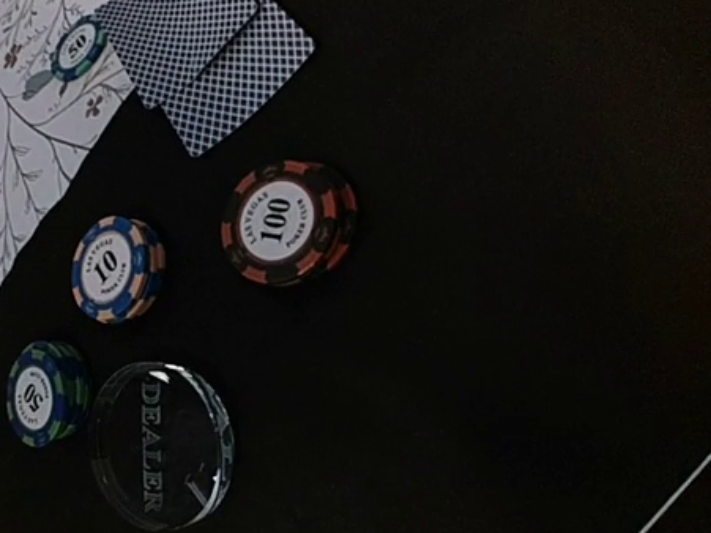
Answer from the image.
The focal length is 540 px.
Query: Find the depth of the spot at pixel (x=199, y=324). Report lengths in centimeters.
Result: around 17.7 cm
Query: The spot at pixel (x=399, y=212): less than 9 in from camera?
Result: yes
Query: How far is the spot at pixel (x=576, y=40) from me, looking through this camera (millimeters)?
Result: around 142 mm
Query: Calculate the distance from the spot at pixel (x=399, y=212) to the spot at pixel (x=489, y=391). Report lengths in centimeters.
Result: around 5.8 cm
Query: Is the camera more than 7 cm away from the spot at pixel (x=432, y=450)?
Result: yes
